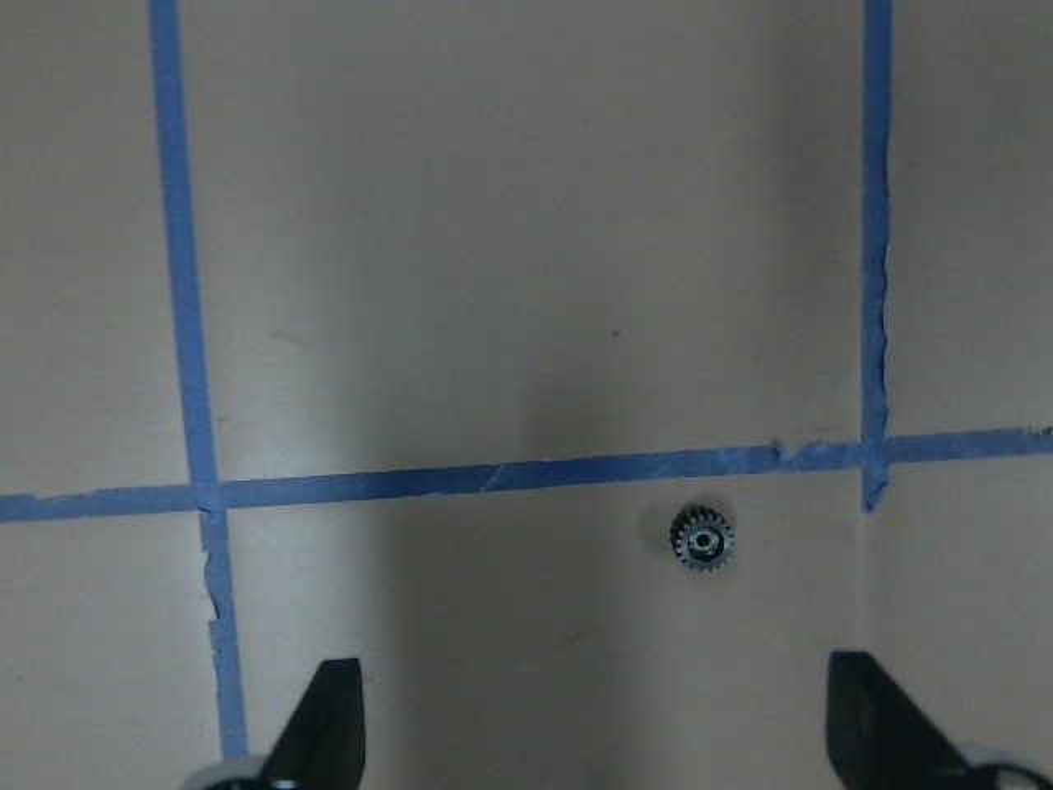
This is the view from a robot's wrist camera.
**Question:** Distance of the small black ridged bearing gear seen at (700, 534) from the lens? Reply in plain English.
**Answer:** From the lens, the small black ridged bearing gear seen at (700, 534) is about 0.259 meters away.

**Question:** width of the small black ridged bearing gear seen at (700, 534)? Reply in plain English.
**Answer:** To grasp the small black ridged bearing gear seen at (700, 534), the gripper must open about 0.023 meters.

